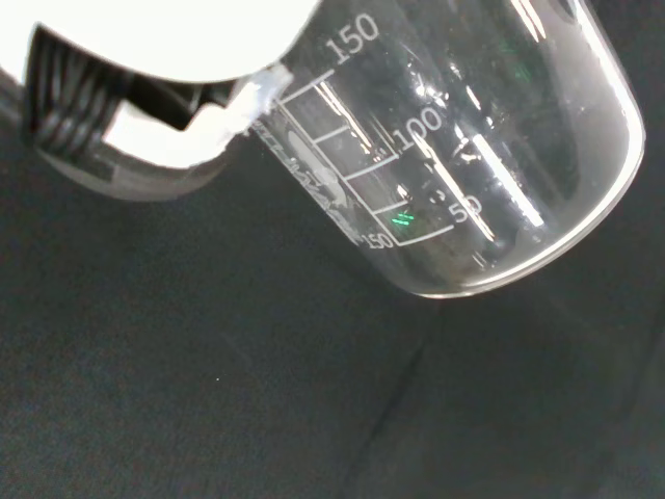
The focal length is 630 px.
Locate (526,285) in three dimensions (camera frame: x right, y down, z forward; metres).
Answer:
(0.115, 0.021, 0.385)

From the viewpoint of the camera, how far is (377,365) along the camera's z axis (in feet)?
1.085

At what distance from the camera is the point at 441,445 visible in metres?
0.365

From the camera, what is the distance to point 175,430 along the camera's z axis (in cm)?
27.3

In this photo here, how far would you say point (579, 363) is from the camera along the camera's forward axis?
0.427m

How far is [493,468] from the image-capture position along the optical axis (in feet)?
1.289

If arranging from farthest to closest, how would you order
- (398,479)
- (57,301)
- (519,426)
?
1. (519,426)
2. (398,479)
3. (57,301)

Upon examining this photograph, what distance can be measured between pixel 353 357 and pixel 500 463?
0.469 feet

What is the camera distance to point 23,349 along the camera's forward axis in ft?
0.773

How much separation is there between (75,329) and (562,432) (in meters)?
0.325

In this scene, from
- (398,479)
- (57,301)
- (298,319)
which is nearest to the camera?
(57,301)

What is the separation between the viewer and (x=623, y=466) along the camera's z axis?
478 mm

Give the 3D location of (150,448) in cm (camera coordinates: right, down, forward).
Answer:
(-7.8, 8.3, 26.8)

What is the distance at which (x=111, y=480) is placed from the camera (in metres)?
0.261

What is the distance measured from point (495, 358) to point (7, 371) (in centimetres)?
26.0

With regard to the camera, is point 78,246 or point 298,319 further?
point 298,319

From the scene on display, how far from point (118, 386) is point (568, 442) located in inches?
12.26

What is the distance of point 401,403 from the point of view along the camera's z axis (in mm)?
344

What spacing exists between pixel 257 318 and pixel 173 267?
0.153 feet

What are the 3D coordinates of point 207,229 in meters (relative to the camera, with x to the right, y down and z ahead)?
(-0.054, -0.009, 0.268)

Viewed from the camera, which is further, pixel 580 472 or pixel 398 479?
pixel 580 472

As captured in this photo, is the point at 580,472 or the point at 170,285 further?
the point at 580,472
